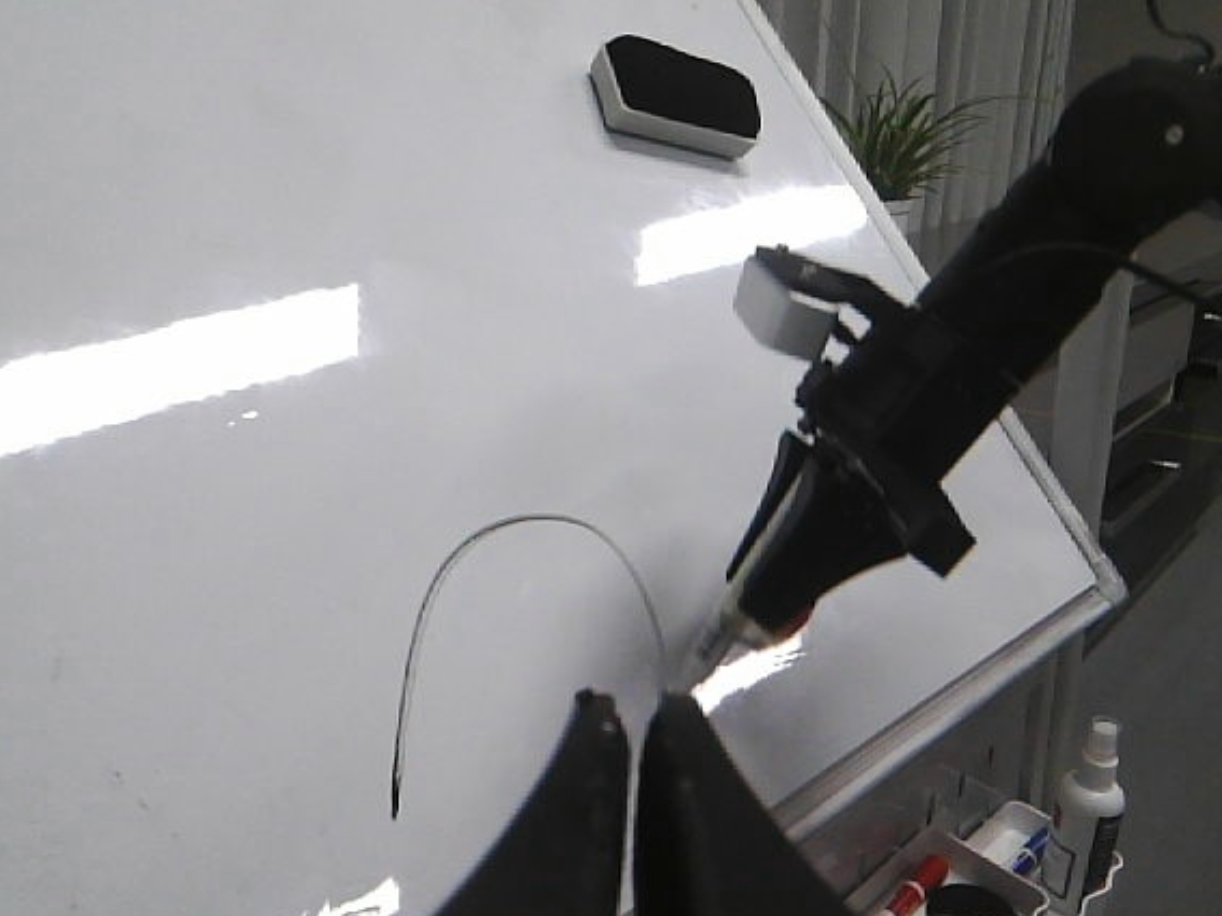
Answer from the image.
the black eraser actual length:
0.115 meters
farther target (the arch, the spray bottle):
The spray bottle
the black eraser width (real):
0.063 meters
